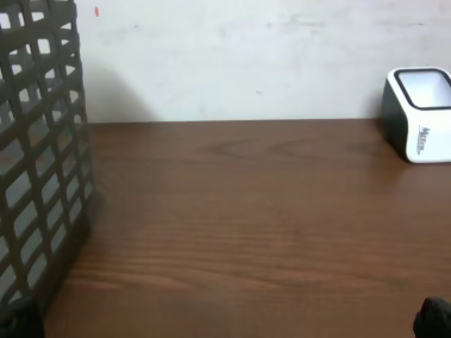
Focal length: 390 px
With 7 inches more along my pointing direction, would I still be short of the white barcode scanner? yes
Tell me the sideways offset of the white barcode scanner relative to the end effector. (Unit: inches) right 9.5 inches
